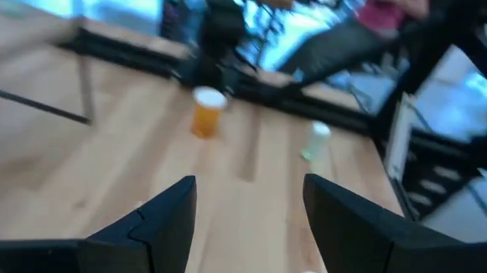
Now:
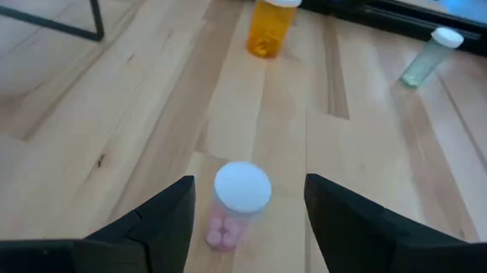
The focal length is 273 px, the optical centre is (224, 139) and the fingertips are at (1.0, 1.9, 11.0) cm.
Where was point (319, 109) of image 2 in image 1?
[235, 175]
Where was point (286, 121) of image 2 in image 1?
[208, 183]
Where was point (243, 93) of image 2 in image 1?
[182, 163]
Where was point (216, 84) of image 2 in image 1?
[164, 156]
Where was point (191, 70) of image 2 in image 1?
[148, 146]
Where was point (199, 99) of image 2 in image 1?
[150, 166]
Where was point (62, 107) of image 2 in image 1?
[59, 169]
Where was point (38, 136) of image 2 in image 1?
[42, 188]
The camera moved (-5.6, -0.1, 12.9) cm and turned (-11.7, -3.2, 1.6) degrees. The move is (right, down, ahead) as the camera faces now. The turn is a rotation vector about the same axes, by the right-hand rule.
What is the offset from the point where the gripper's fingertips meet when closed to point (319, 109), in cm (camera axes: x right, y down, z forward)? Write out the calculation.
In image 1: (235, 175)
Lens distortion: small
Without the rotation = (235, 175) rotated by (11.7, 3.2, -1.6) degrees = (250, 118)
Shift in x = 250 - 319 = -69 px
Pixels from centre = 250 - 224 = 26 px
Depth = (focal length * move right - pixels from centre * move ahead) / shift = (273 * (-5.6) - 26 * 12.9) / (-69) = (-1528.8 - 335.4) / (-69) = -1864.2 / (-69) = 27.0 cm
Right of the camera = (x - centre x) * depth / focal length = (319 - 224) * 27.0 / 273 = 9.4 cm
Down from the camera = (y - centre y) * depth / focal length = (109 - 139) * 27.0 / 273 = -3.0 cm
From the fingertips = (right, down, depth) - fingertips = (9.4, -3.0, 27.0) - (1.0, 1.9, 11.0) = (8.4, -4.9, 16.0) cm
Between the fingers? no
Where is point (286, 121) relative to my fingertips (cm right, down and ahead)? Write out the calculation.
In image 1: (208, 183)
Lens distortion: small
Without the rotation = (208, 183) rotated by (11.7, 3.2, -1.6) degrees = (224, 127)
Shift in x = 224 - 286 = -62 px
Pixels from centre = 224 - 224 = 0 px
Depth = (focal length * move right - pixels from centre * move ahead) / shift = (273 * (-5.6) - 0 * 12.9) / (-62) = (-1528.8 - 0) / (-62) = -1528.8 / (-62) = 24.7 cm
Right of the camera = (x - centre x) * depth / focal length = (286 - 224) * 24.7 / 273 = 5.6 cm
Down from the camera = (y - centre y) * depth / focal length = (121 - 139) * 24.7 / 273 = -1.6 cm
From the fingertips = (right, down, depth) - fingertips = (5.6, -1.6, 24.7) - (1.0, 1.9, 11.0) = (4.6, -3.5, 13.7) cm
Between the fingers? no
